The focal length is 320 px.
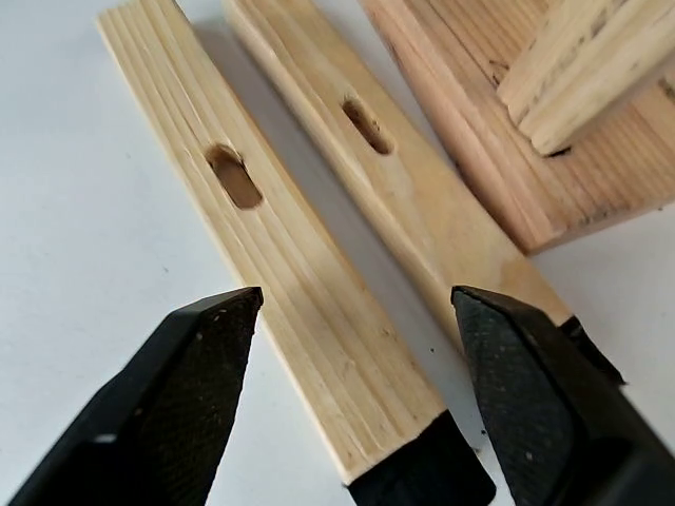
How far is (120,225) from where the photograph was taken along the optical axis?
12.3cm

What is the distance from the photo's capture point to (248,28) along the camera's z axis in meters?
0.14

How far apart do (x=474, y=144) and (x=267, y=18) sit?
4.19 inches

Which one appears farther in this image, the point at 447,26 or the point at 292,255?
the point at 447,26

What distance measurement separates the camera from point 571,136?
0.12 m

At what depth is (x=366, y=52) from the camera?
165 mm

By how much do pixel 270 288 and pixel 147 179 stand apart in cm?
7.5

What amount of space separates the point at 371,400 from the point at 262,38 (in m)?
0.15

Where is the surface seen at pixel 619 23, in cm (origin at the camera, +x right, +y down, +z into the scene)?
(7.3, -6.7, 8.4)

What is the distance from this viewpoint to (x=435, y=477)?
0.303 feet

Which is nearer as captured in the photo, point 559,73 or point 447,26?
point 559,73

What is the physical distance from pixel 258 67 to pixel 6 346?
0.15 m

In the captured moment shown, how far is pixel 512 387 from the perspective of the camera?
6.7 centimetres

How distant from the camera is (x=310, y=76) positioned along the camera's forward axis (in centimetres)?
13.3

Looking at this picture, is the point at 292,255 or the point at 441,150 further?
the point at 441,150

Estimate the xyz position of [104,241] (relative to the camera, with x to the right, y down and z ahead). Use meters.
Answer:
(-0.091, -0.012, 0.120)

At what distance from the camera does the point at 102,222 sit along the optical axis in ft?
0.40

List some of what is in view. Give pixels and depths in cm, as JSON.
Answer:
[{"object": "outermost leg", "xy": [274, 242], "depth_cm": 11.2}]
